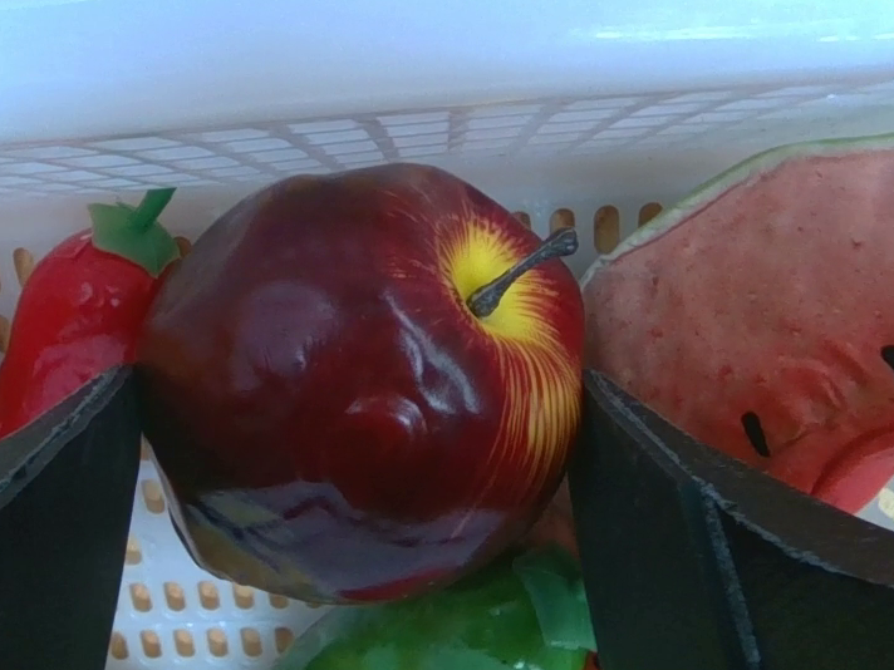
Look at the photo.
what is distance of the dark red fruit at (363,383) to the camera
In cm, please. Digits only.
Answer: 11.1
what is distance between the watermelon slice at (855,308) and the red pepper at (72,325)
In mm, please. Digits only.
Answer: 124
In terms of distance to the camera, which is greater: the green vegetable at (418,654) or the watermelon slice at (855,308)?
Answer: green vegetable
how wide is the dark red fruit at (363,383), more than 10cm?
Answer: No
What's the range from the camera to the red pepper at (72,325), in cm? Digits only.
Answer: 14.6
